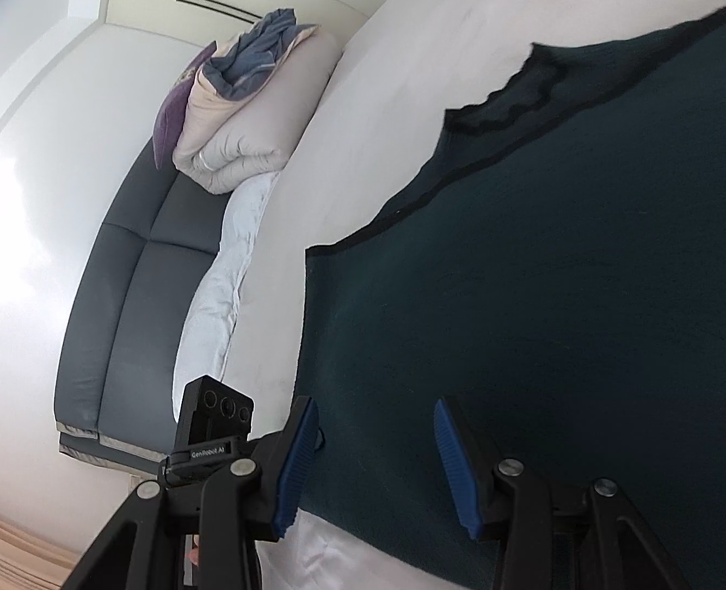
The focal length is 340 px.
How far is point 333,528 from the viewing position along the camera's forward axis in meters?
0.22

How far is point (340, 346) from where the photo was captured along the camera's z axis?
28.1 centimetres

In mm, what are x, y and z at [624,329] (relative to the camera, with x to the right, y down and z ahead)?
(96, 11, 96)

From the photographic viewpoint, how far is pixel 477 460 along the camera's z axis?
0.08m

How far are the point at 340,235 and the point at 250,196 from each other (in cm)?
91.5

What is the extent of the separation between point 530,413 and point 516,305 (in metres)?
0.05

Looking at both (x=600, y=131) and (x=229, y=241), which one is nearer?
(x=600, y=131)

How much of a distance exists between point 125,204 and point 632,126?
1.82 meters

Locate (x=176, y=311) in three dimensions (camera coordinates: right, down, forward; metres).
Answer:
(-0.812, 0.059, 1.299)

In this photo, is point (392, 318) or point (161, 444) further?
point (161, 444)

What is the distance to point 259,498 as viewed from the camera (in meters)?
0.07

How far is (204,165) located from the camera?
48.64 inches

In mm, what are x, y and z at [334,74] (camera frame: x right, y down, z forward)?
(-108, -814, 1041)

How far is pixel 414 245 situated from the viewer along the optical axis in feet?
0.77

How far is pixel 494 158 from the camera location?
0.622 ft

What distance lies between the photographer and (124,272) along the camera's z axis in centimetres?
125.2

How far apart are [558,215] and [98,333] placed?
161.0 cm

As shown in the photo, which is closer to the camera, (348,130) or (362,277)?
(362,277)

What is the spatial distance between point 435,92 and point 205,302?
99.9cm

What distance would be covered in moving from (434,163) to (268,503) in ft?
0.84

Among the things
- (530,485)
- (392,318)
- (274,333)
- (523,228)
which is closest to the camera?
(530,485)

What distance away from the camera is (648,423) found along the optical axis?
76 millimetres

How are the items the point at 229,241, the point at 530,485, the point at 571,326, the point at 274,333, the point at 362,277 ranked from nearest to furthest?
the point at 530,485
the point at 571,326
the point at 362,277
the point at 274,333
the point at 229,241
